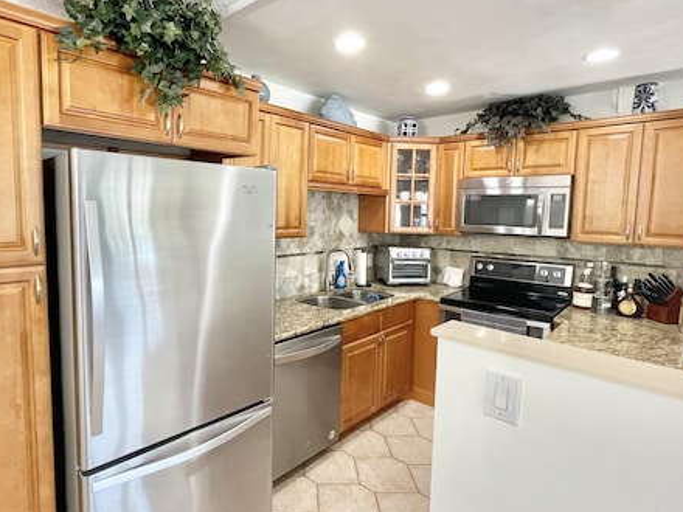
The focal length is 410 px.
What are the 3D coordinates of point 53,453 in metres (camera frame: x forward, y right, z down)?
(1.37, -1.02, 0.70)

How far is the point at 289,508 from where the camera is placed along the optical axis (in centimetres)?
220

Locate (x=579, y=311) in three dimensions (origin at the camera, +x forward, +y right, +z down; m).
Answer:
(3.02, 1.64, 0.38)

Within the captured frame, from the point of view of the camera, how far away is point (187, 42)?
1414 mm

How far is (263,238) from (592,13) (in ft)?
5.57

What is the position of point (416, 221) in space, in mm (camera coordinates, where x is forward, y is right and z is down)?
(3501, 614, -303)

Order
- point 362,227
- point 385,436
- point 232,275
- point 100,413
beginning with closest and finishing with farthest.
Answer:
point 100,413
point 232,275
point 385,436
point 362,227

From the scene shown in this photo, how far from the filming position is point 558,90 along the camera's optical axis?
2.95 metres

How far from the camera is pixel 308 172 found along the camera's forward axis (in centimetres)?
266

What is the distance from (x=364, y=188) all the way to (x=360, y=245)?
0.70 meters

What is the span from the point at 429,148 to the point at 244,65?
1.67 m

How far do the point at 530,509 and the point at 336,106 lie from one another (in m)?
2.56

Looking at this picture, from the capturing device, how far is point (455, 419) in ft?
4.03

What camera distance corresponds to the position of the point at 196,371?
156 cm

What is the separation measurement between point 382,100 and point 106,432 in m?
2.81

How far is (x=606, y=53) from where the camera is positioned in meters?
2.27

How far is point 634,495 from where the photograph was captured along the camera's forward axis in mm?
978

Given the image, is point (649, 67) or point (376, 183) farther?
point (376, 183)

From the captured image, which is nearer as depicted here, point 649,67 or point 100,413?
point 100,413

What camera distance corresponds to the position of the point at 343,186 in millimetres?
2987

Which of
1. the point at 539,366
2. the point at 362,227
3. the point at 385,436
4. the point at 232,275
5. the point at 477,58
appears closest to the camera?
the point at 539,366

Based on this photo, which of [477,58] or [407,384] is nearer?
[477,58]

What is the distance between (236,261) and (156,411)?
0.63 meters
